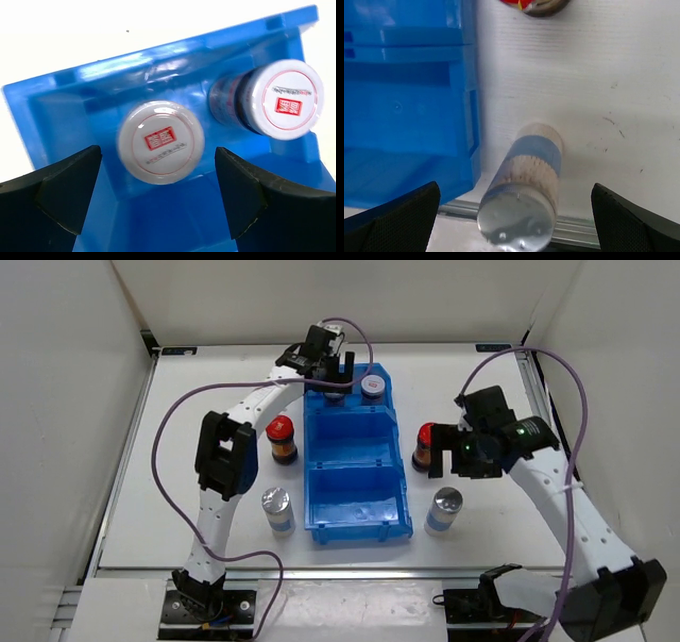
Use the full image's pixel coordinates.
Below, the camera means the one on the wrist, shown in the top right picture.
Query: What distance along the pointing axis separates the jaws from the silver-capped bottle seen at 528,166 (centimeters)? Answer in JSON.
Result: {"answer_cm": 4}
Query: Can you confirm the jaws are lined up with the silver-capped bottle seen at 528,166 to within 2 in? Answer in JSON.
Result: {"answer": true}
